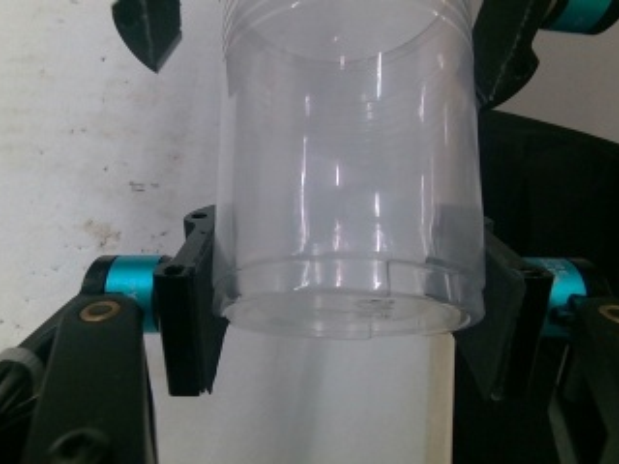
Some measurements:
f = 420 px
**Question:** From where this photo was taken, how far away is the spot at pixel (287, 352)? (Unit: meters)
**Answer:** 0.210 m.

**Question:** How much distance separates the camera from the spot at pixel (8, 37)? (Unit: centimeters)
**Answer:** 24.1 cm.

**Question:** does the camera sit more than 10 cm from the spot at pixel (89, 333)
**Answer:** No.

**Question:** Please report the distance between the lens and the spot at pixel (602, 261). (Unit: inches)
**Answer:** 13.7 in.

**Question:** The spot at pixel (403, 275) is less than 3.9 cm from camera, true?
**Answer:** No.

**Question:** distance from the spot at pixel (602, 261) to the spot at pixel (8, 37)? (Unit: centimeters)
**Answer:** 45.3 cm.

